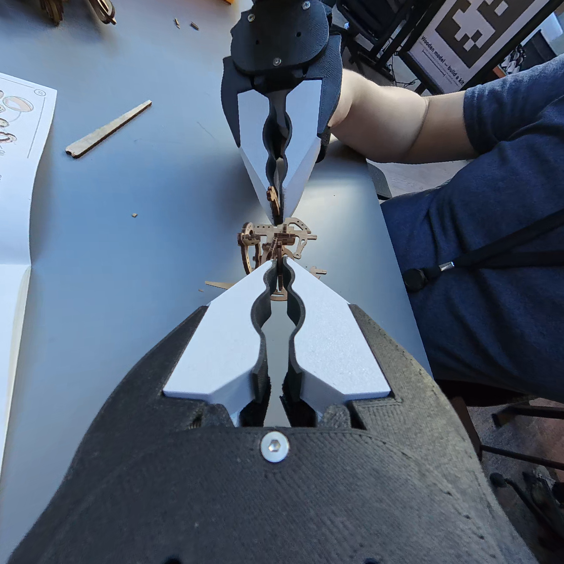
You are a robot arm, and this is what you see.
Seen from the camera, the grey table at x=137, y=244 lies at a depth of 18 centimetres.
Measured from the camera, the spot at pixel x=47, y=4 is 19 centimetres away.
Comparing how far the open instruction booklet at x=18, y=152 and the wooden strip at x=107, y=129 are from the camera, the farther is the wooden strip.
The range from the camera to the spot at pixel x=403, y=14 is 177 centimetres.
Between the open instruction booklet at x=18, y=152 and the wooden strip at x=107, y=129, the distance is 6 centimetres.
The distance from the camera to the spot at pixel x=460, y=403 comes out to 45 centimetres.
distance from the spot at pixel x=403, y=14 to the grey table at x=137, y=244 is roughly 273 centimetres
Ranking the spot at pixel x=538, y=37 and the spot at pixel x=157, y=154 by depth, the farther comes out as the spot at pixel x=538, y=37.
